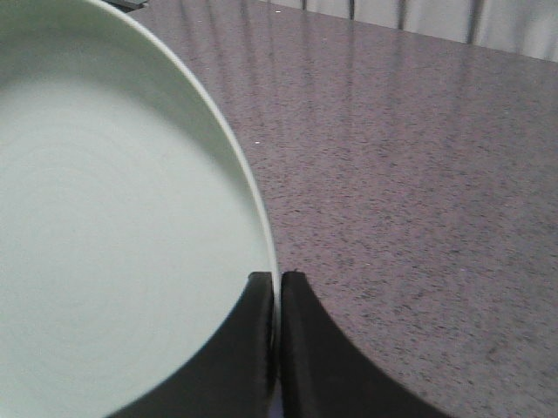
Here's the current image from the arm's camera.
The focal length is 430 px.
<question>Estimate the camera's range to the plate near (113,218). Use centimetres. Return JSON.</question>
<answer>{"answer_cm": 14.7}</answer>
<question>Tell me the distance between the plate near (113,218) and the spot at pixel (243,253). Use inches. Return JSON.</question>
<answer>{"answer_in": 1.9}</answer>
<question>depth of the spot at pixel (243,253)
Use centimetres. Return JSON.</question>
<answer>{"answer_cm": 13.6}</answer>
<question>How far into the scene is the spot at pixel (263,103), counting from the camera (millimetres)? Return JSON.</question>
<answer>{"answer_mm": 648}</answer>
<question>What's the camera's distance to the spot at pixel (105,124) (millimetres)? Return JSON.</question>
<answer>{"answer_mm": 146}</answer>
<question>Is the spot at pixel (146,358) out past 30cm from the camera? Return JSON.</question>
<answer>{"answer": false}</answer>
